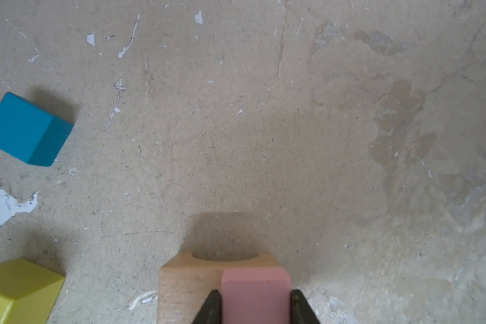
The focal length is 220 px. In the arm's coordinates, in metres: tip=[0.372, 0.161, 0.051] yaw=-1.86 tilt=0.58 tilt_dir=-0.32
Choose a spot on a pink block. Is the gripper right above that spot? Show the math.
Pink block: at (255, 290)
Where the gripper would land: (251, 304)
Error right in the picture ≈ 0.002 m
Error up in the picture ≈ 0.008 m
Picture right, in the arm's axes = (cos(yaw), sin(yaw)) = (cos(-1.86), sin(-1.86)) = (-0.285, -0.958)
Picture up, in the arm's axes = (-sin(yaw), cos(yaw)) = (0.958, -0.285)
Move = error right × picture right + error up × picture up = 0.002 × (-0.285, -0.958) + 0.008 × (0.958, -0.285) = (0.007, -0.004) m
Target = tip + move = (0.372, 0.161) + (0.007, -0.004) = (0.379, 0.157) m
Length of the move = √(0.007² + (-0.004)²) = 0.008 m
Lined up (within 0.02 m)? 0.008 < 0.02, so yes
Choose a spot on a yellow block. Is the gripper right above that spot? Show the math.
Yellow block: at (2, 297)
Where the gripper would land: (251, 304)
Error right in the picture ≈ -0.114 m
Error up in the picture ≈ 0.002 m
Picture right, in the arm's axes = (cos(yaw), sin(yaw)) = (cos(-1.86), sin(-1.86)) = (-0.285, -0.958)
Picture up, in the arm's axes = (-sin(yaw), cos(yaw)) = (0.958, -0.285)
Move = error right × picture right + error up × picture up = -0.114 × (-0.285, -0.958) + 0.002 × (0.958, -0.285) = (0.034, 0.109) m
Target = tip + move = (0.372, 0.161) + (0.034, 0.109) = (0.406, 0.270) m
Length of the move = √(0.034² + 0.109²) = 0.114 m
Lined up (within 0.02 m)? 0.114 ≥ 0.02, so no
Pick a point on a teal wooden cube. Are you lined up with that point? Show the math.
Teal wooden cube: at (21, 130)
Where the gripper would land: (251, 304)
Error right in the picture ≈ -0.127 m
Error up in the picture ≈ 0.080 m
Picture right, in the arm's axes = (cos(yaw), sin(yaw)) = (cos(-1.86), sin(-1.86)) = (-0.285, -0.958)
Picture up, in the arm's axes = (-sin(yaw), cos(yaw)) = (0.958, -0.285)
Move = error right × picture right + error up × picture up = -0.127 × (-0.285, -0.958) + 0.080 × (0.958, -0.285) = (0.113, 0.099) m
Target = tip + move = (0.372, 0.161) + (0.113, 0.099) = (0.485, 0.260) m
Length of the move = √(0.113² + 0.099²) = 0.150 m
Lined up (within 0.02 m)? 0.150 ≥ 0.02, so no
